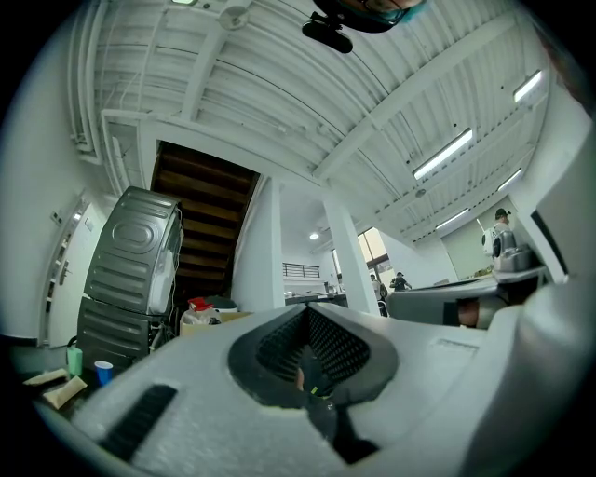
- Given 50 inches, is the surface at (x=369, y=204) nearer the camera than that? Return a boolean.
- false
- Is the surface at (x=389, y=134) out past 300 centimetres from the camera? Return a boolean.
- false
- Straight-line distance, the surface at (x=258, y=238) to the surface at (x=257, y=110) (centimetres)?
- 136.1 centimetres
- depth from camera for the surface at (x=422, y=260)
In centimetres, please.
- 451.0 centimetres
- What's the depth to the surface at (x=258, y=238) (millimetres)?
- 1502 millimetres
